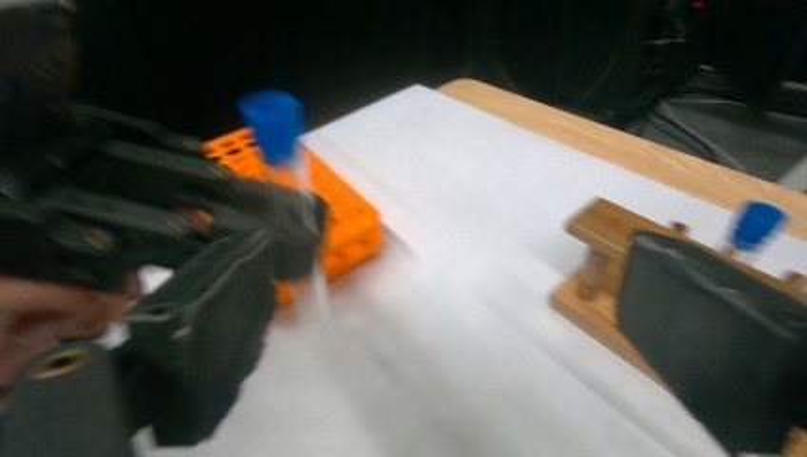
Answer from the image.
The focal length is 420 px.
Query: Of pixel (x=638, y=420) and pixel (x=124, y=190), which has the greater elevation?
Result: pixel (x=124, y=190)
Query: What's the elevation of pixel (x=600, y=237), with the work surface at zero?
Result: 8.5 centimeters
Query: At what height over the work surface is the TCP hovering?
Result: 18.0 centimeters
